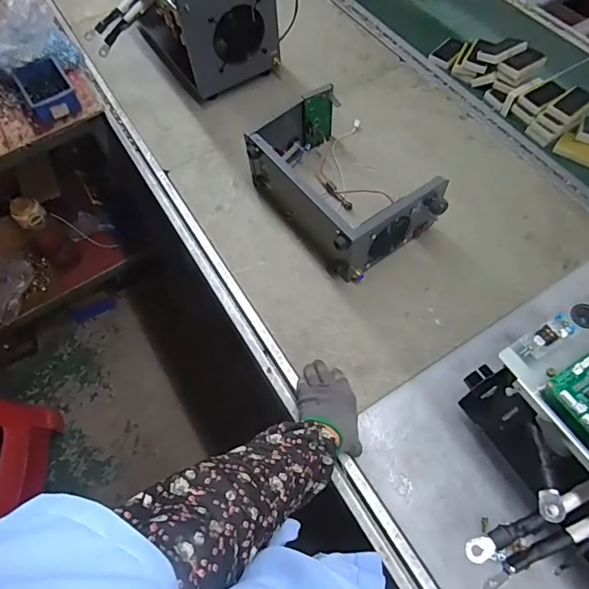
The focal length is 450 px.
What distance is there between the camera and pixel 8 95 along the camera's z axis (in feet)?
3.263

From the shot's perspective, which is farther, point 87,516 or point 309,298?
point 309,298

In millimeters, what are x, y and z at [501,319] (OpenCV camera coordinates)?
(333, 41, 728)

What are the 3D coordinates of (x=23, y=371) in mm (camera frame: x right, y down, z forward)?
(-923, 263, 1540)

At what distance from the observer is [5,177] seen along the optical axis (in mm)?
1374

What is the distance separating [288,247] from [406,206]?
0.217 meters

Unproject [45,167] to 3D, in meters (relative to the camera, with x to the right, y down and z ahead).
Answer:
(-0.680, -0.347, 1.232)

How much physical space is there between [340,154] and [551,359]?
1.852 feet

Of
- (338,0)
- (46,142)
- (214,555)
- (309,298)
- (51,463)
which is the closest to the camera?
(214,555)

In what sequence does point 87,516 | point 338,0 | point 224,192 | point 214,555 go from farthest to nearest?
point 338,0 > point 224,192 > point 214,555 > point 87,516

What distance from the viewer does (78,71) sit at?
1.023 m

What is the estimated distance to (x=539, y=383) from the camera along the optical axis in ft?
1.553

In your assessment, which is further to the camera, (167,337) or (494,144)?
(167,337)

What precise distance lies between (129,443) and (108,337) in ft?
1.221

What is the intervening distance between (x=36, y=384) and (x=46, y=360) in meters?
0.084

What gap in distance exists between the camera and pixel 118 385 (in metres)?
1.480

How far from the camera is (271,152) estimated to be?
30.56 inches

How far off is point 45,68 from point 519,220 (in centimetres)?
101.3

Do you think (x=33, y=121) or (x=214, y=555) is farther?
(x=33, y=121)

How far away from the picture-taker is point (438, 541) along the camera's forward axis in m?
0.585

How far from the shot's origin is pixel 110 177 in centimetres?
142.1

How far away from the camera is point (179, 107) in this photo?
96.9 centimetres

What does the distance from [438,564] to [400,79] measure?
3.003 feet
